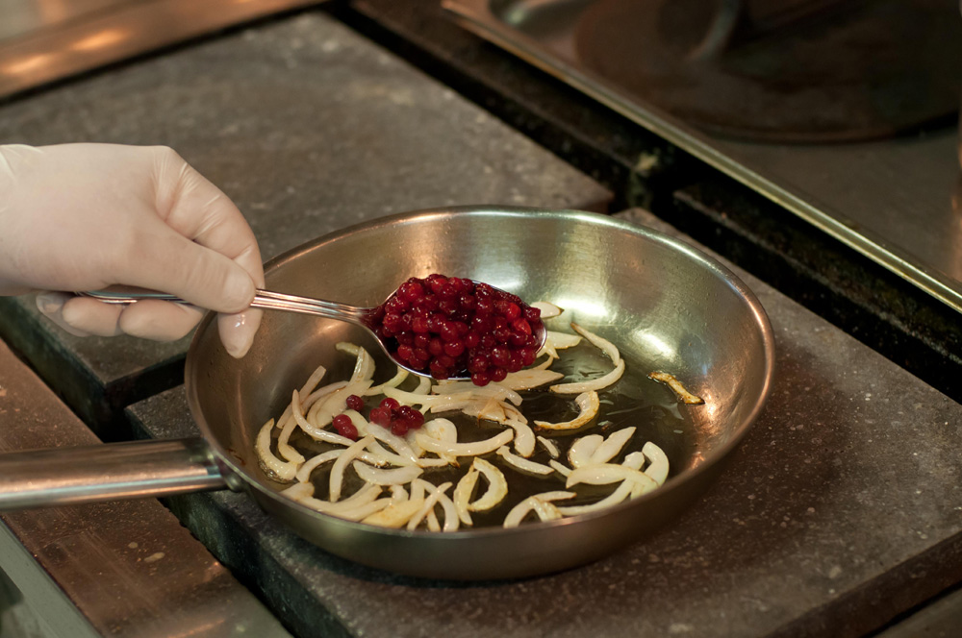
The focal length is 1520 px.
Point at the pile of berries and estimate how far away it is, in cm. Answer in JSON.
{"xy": [459, 328], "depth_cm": 60.2}
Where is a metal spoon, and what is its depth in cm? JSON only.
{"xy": [289, 306], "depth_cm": 60.2}
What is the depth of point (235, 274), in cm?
58.7
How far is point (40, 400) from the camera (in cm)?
66.5
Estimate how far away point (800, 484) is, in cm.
59.0
